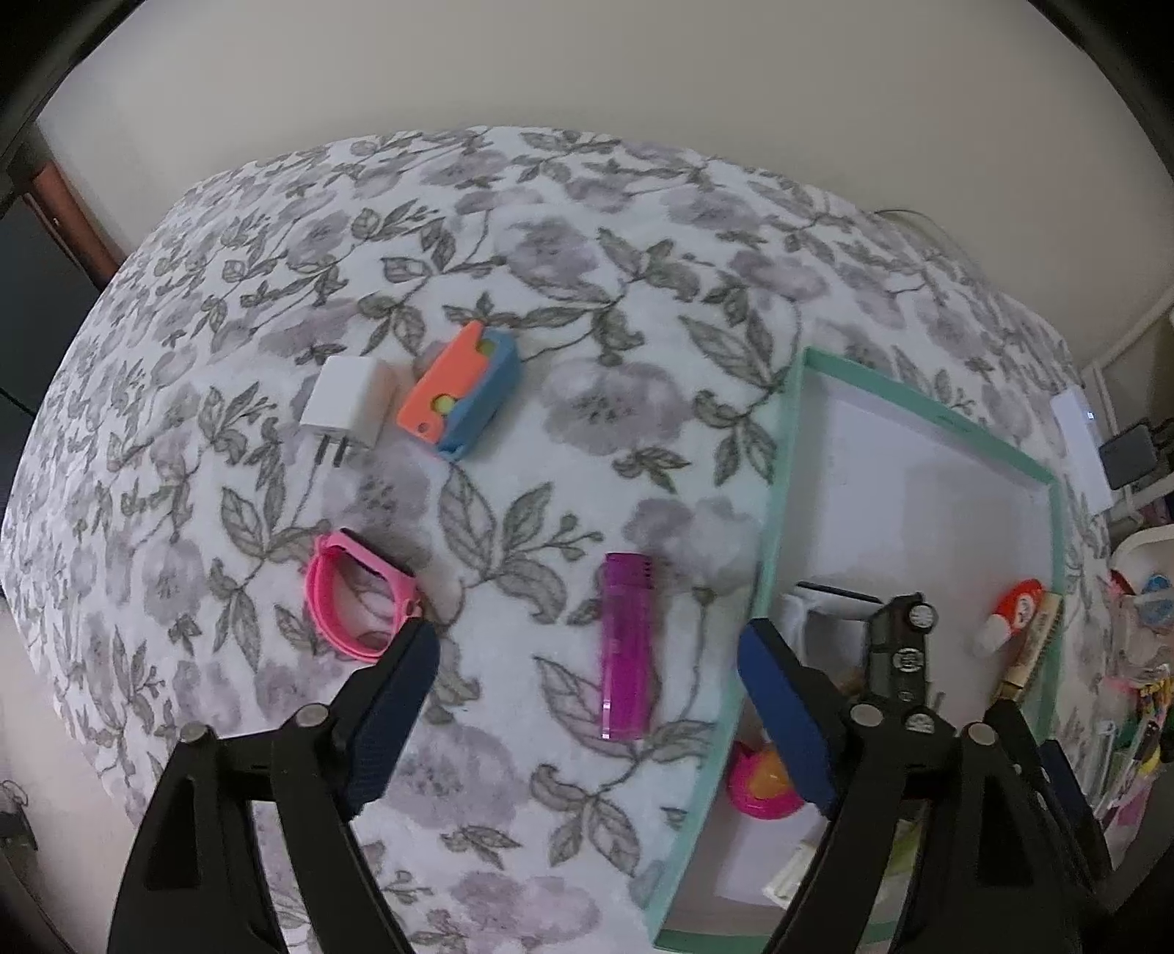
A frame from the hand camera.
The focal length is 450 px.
### If a robot used the pink wristband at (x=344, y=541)'s position as its estimate of where the purple lighter is, which way would that estimate be off in the image, right or left?
left

### Would turning the camera to the right make the pink wristband drift toward the edge of the frame?
yes

